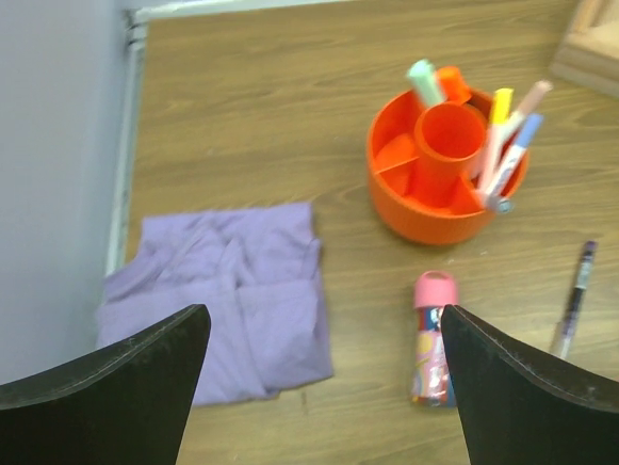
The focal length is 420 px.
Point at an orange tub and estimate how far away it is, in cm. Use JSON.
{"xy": [422, 194], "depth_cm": 42.9}
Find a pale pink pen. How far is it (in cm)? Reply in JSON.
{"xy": [541, 87], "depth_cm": 35.3}
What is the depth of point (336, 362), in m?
0.426
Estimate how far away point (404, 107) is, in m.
0.430
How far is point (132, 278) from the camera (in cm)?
42.6
